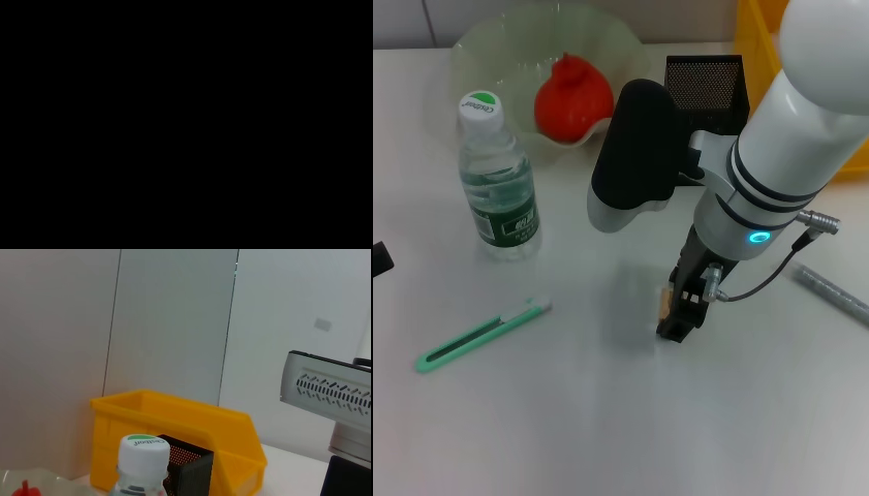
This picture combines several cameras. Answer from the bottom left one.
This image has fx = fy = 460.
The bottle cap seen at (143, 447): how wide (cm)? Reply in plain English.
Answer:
The estimated width of the bottle cap seen at (143, 447) is 3.0 centimeters.
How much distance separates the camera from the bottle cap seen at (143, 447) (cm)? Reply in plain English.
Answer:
Along the camera's viewing axis, the bottle cap seen at (143, 447) is 27.8 centimeters out.
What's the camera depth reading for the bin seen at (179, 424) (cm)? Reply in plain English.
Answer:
From the viewpoint of this photo, the bin seen at (179, 424) is 56.2 centimeters away.
